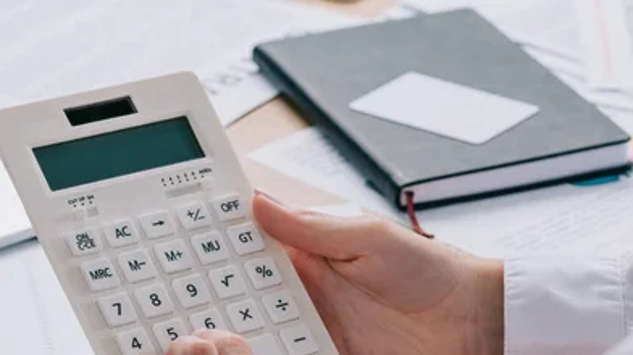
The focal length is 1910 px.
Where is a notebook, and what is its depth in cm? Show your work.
Pixel: (425, 149)
Edges: (254, 58), (625, 155)
Apparent size = √((625 − 254)² + (155 − 58)²) = 383 px
Actual size ≈ 22.4 cm
Distance from the camera = focal length × actual size ÷ apparent size = 1910 × 22.4 ÷ 383 = 111.7 cm
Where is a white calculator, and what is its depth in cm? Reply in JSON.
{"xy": [160, 234], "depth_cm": 90.3}
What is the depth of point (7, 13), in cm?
127.7
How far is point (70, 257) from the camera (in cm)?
88.2
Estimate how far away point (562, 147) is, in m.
1.071
